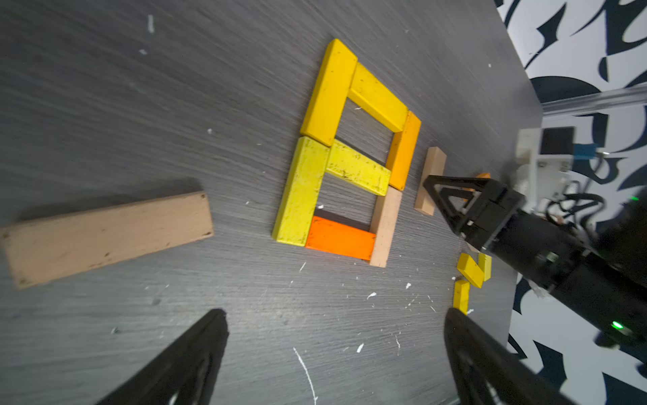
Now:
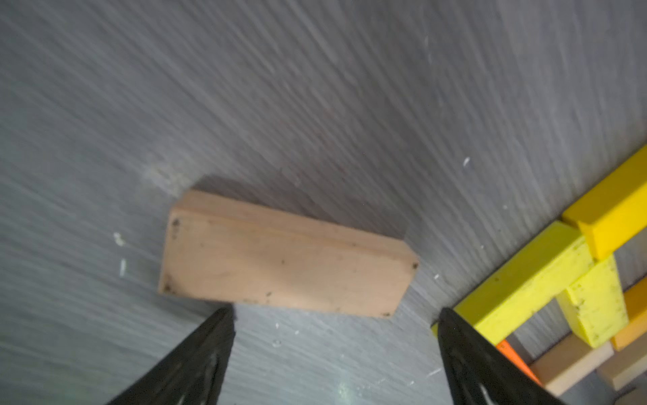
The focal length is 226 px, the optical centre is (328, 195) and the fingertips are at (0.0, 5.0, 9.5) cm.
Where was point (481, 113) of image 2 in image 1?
[197, 104]
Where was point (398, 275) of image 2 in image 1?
[195, 205]
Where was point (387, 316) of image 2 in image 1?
[209, 234]
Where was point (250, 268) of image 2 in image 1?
[80, 243]
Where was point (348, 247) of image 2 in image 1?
[146, 203]
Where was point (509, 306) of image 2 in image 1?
[295, 194]
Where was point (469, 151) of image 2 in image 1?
[206, 125]
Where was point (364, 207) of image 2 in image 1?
[158, 182]
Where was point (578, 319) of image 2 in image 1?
[355, 182]
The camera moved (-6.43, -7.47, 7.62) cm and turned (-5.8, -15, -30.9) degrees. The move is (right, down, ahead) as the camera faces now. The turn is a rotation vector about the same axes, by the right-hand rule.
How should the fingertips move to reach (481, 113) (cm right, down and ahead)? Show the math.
In image 1: (197, 104)
Lens distortion: small
Corrected for the turn = (197, 104) rotated by (5.8, 15, 30.9) degrees = (326, 47)
Disparity in x = 326 - 481 = -155 px
Pixels from centre = 326 - 328 = -2 px
Depth = (focal length * move right - pixels from centre * move ahead) / disparity = (226 * (-6.43) - (-2) * 7.62) / (-155) = (-1453.18 - (-15.24)) / (-155) = -1437.94 / (-155) = 9.3 cm
Right of the camera ≈ 6.2 cm
Down from the camera ≈ -3.1 cm
Offset = (right, down, depth) - fingertips = (6.2, -3.1, 9.3) - (0.0, 5.0, 9.5) = (6.2, -8.1, -0.2) cm
Between the fingers? no
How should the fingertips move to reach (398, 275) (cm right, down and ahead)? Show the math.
In image 1: (195, 205)
Lens distortion: small
Corrected for the turn = (195, 205) rotated by (5.8, 15, 30.9) degrees = (280, 134)
Disparity in y = 134 - 275 = -141 px
Pixels from centre = 134 - 195 = -61 px
Depth = (focal length * move down - pixels from centre * move ahead) / disparity = (226 * (-7.47) - (-61) * 7.62) / (-141) = (-1688.22 - (-464.82)) / (-141) = -1223.4 / (-141) = 8.7 cm
Right of the camera ≈ 2.7 cm
Down from the camera ≈ 2.9 cm
Offset = (right, down, depth) - fingertips = (2.7, 2.9, 8.7) - (0.0, 5.0, 9.5) = (2.7, -2.1, -0.8) cm
Between the fingers? no
